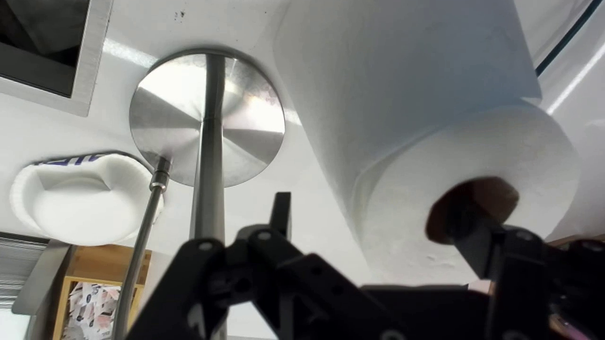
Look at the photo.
How far back from the lens is the point at (433, 73) (inches)? Answer: 5.8 inches
Which is farther out, the point at (587, 20) or the core seen at (496, 191)? Answer: the point at (587, 20)
Could you check which is nearer to the camera, the point at (1, 19) or the point at (390, 125)? Answer: the point at (390, 125)
Could you estimate how far the point at (49, 303) is from the camera (inches)? Answer: 16.1 inches
What's the camera depth reading for the point at (373, 78) (inches)? Answer: 6.5 inches
How far off is the point at (433, 73) from the core seen at (496, 191) (inches)? Answer: 2.3 inches
